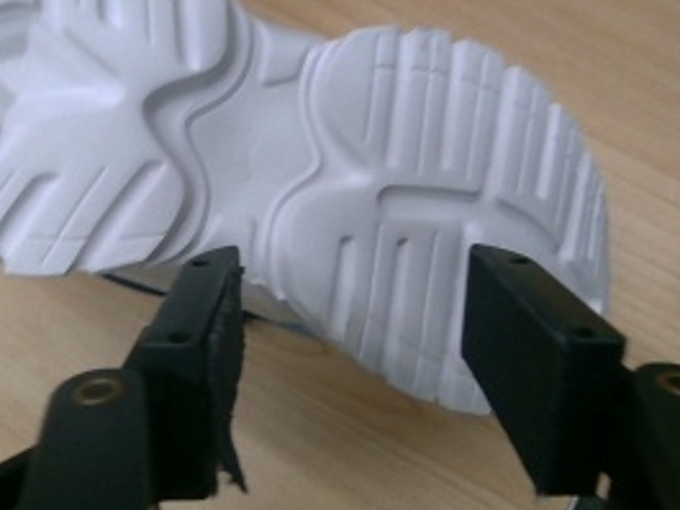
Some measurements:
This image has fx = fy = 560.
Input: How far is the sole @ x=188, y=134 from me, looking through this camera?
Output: approx. 12.7 centimeters
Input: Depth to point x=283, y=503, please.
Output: approx. 19.7 centimeters
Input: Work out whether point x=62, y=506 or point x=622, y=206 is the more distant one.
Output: point x=622, y=206
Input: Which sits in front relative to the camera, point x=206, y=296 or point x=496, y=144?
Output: point x=206, y=296
